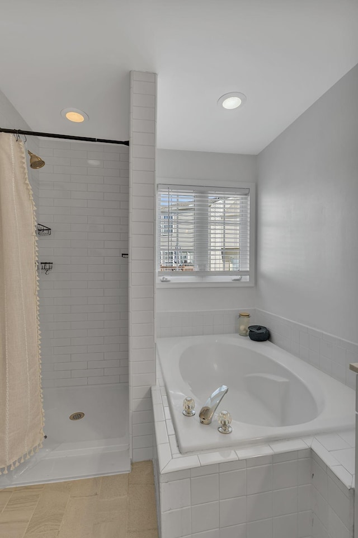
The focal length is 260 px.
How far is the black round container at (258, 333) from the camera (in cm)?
239.8
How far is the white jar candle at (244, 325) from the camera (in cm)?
257.4
